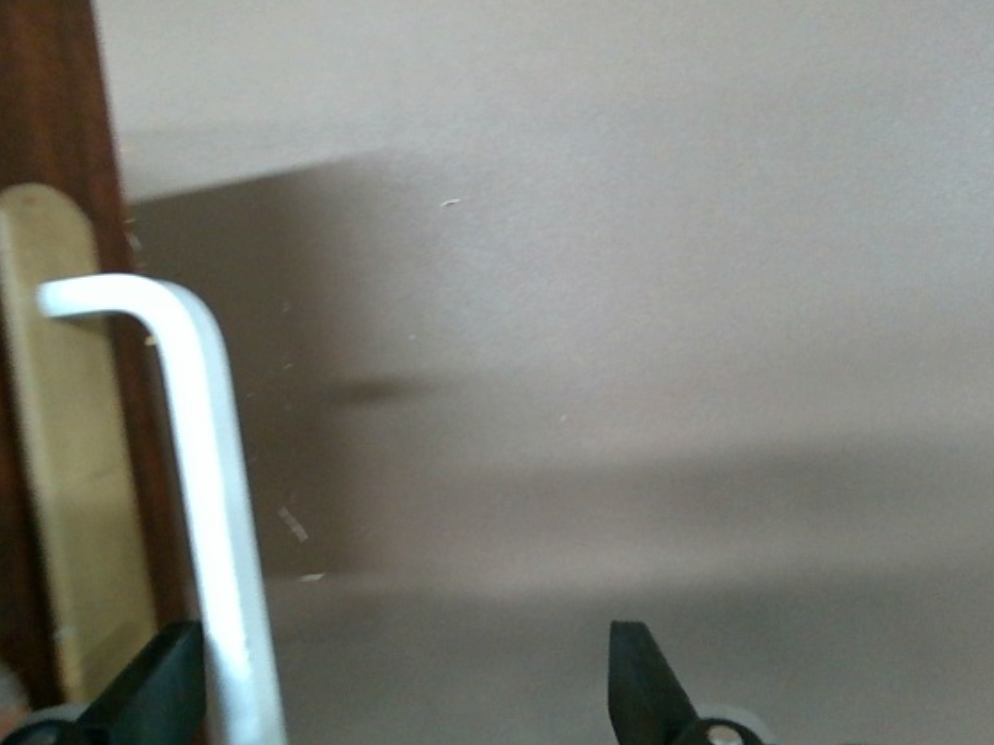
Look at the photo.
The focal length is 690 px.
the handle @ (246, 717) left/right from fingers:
left 1.3 in
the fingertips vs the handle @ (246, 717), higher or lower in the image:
higher
